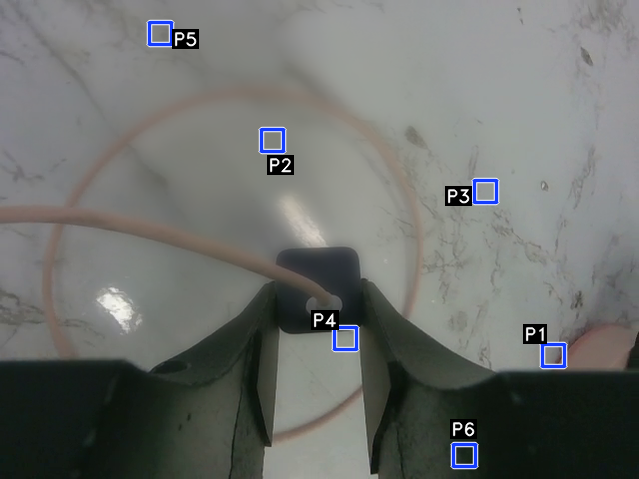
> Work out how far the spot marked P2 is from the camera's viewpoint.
The depth is 0.171m.
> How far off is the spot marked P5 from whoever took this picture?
The camera is 0.150m from the spot marked P5.
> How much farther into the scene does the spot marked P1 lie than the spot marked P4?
About 0.058m further away.
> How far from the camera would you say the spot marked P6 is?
Approximately 0.046m.
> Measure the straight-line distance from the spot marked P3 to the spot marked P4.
They're about 0.111m apart.
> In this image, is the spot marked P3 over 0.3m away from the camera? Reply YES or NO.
NO.
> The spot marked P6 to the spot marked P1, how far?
Around 0.255m.
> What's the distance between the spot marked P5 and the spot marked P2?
It comes to 0.059m.
